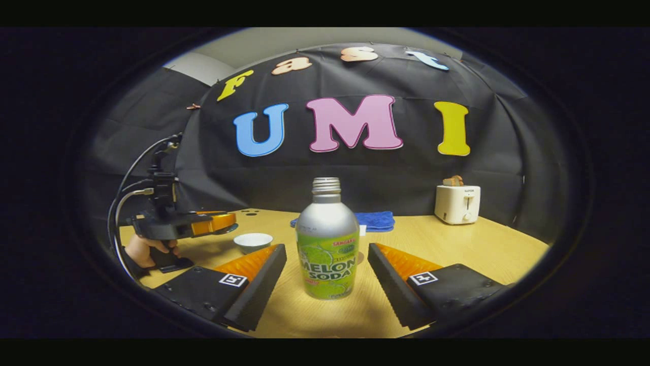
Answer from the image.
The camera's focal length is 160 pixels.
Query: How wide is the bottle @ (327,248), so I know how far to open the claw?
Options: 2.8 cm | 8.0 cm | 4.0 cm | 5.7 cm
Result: 5.7 cm
